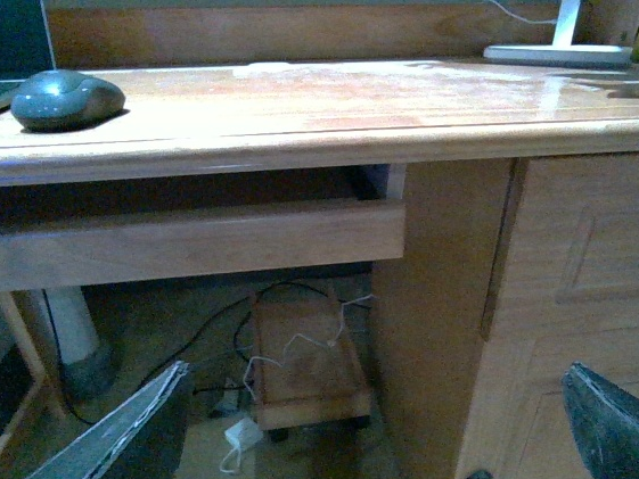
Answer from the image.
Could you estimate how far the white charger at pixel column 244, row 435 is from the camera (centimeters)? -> Roughly 98.3 cm from the viewpoint.
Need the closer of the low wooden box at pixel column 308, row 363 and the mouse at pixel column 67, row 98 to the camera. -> Going with the mouse.
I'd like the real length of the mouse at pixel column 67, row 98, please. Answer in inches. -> I make the mouse at pixel column 67, row 98 about 3.1 in.
